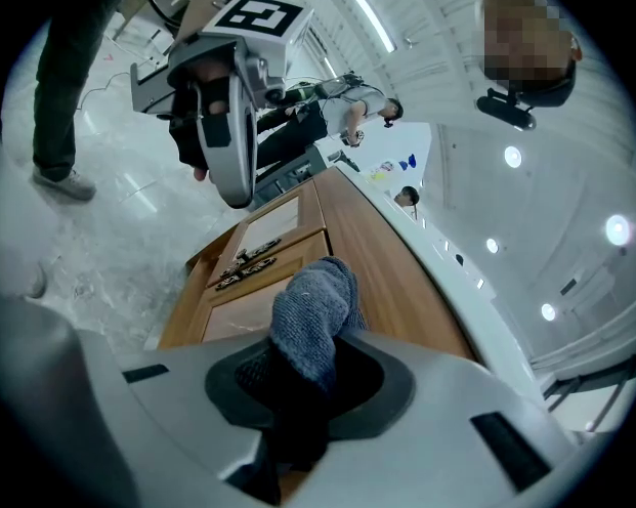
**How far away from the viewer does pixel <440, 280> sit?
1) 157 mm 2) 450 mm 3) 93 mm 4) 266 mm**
3

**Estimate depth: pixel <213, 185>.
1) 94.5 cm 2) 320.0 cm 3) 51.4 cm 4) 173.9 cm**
1

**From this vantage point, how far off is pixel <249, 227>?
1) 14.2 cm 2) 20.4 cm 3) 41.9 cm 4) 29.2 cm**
3

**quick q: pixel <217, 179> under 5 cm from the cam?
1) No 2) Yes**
1

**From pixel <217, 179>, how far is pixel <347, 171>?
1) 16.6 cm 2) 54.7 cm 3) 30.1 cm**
3

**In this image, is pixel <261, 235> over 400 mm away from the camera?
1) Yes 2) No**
2

